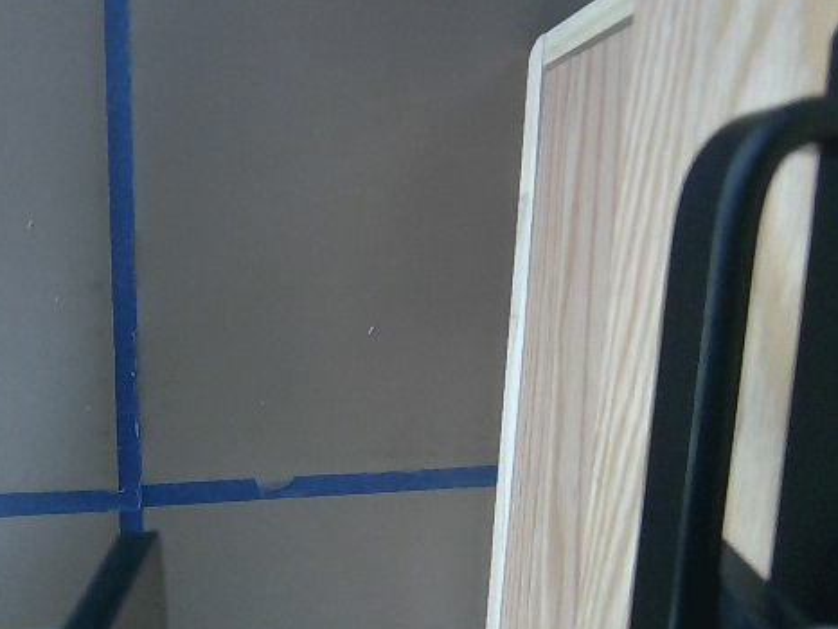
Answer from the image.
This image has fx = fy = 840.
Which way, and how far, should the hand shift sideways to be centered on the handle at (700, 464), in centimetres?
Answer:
The left/right displacement of the handle at (700, 464) relative to the tool tip is 3.9 cm to the right.
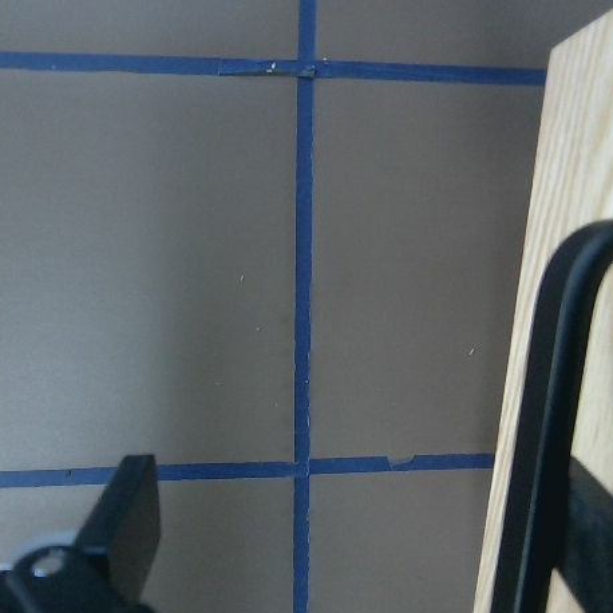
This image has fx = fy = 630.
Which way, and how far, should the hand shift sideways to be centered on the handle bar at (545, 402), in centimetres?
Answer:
The left/right displacement of the handle bar at (545, 402) relative to the tool tip is 3.7 cm to the right.
